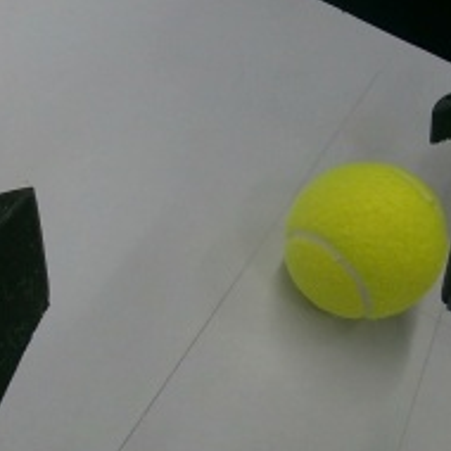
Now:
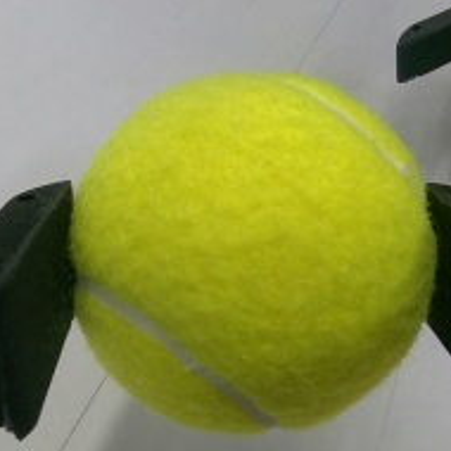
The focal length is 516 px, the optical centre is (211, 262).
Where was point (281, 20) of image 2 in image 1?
[324, 90]
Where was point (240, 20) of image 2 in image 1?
[290, 88]
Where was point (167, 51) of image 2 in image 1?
[228, 111]
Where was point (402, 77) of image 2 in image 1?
[434, 138]
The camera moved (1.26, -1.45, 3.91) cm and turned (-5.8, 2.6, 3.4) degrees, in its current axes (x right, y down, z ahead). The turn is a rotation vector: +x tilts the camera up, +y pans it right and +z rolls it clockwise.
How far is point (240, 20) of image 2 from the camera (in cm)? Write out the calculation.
In image 1: (290, 88)
Lens distortion: small
Corrected for the turn = (290, 88) rotated by (5.8, -2.6, -3.4) degrees = (257, 25)
Disparity in x = 257 − 240 = 17 px
Pixels from centre = 257 − 211 = 46 px
Depth = (focal length × move right − pixels from centre × move ahead) ÷ disparity = (516 × 1.26 − 46 × 3.91) ÷ 17 = (650.16 − 179.86) ÷ 17 = 470.3 ÷ 17 = 27.7 cm
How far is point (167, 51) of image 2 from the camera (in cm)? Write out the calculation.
In image 1: (228, 111)
Lens distortion: small
Corrected for the turn = (228, 111) rotated by (5.8, -2.6, -3.4) degrees = (194, 52)
Disparity in x = 194 − 167 = 27 px
Pixels from centre = 194 − 211 = -17 px
Depth = (focal length × move right − pixels from centre × move ahead) ÷ disparity = (516 × 1.26 − (-17) × 3.91) ÷ 27 = (650.16 − (-66.47)) ÷ 27 = 716.63 ÷ 27 = 26.5 cm
